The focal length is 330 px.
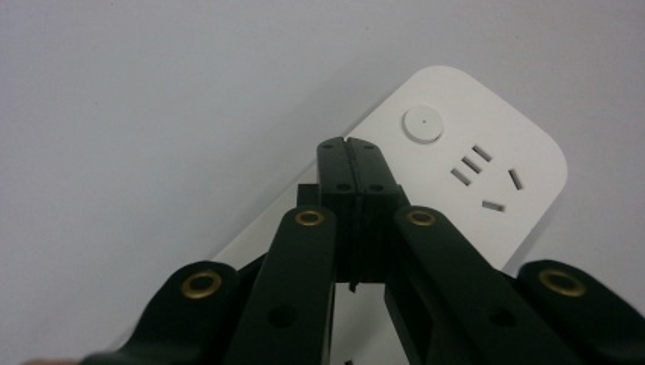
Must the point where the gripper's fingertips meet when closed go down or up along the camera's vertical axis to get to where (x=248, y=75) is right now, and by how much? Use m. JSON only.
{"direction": "up", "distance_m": 0.050}

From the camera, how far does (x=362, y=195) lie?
8.2 cm

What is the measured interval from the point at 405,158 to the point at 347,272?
0.051m

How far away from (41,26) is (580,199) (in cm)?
28.0

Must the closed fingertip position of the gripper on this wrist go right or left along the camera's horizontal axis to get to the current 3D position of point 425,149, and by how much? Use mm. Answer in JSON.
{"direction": "right", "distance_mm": 32}

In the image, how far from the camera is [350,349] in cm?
9.7

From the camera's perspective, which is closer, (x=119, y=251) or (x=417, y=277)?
(x=417, y=277)

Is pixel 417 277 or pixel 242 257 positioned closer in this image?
pixel 417 277

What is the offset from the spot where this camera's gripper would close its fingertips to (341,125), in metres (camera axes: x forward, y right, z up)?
(0.050, 0.004, 0.023)

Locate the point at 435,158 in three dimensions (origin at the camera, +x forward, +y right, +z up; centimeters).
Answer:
(11.9, 4.1, 0.9)

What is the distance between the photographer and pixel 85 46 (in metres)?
0.170

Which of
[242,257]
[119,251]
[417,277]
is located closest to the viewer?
[417,277]

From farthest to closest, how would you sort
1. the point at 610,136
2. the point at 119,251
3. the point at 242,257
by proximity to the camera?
the point at 610,136 > the point at 119,251 > the point at 242,257

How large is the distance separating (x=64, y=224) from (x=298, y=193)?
0.364 feet

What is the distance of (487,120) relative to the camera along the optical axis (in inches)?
4.90

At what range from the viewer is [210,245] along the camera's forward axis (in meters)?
0.136

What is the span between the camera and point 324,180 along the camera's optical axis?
0.088 meters

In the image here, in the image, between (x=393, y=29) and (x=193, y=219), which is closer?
(x=193, y=219)

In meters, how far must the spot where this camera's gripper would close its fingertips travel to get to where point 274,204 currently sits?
0.024

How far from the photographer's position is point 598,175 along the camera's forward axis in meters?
0.152

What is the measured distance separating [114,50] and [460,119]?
0.171 m

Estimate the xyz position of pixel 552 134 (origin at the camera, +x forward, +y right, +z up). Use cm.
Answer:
(15.9, 11.2, 2.3)

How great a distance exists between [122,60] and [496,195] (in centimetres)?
18.4

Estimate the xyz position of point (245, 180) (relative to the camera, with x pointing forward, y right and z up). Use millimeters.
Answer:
(147, -34, 1)

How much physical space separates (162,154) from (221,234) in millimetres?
48

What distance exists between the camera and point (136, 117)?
15.6 cm

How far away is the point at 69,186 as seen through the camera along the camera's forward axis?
143mm
